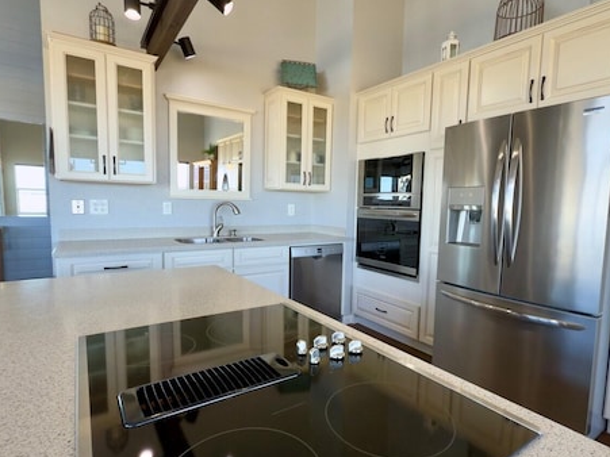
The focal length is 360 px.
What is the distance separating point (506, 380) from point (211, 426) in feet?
6.19

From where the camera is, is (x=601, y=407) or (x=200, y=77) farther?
(x=200, y=77)

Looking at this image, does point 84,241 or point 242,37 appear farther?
point 242,37

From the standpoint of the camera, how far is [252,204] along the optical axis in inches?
133

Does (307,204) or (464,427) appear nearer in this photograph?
(464,427)

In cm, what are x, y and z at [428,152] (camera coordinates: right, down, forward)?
(90, -56, 260)

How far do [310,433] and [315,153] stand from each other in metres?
2.96

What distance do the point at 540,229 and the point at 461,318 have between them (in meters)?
0.70

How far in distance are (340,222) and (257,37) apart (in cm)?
187

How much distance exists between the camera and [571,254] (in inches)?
64.9

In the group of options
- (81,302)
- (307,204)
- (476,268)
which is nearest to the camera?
(81,302)

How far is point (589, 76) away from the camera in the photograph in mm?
1737

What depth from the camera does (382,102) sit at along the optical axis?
296cm

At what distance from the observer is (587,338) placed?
1.62 metres

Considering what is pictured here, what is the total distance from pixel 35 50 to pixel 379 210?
11.7 ft

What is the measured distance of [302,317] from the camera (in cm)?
112

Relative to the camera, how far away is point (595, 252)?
1583 millimetres

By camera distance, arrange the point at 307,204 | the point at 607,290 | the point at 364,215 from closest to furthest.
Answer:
the point at 607,290 < the point at 364,215 < the point at 307,204

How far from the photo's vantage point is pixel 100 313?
3.62ft

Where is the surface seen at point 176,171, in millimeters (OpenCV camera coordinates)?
(-1054, -471, 2968)

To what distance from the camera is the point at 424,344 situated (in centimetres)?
270

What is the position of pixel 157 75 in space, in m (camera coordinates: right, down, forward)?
(-1.16, -1.21, 2.86)

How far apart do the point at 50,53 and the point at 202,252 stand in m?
1.54
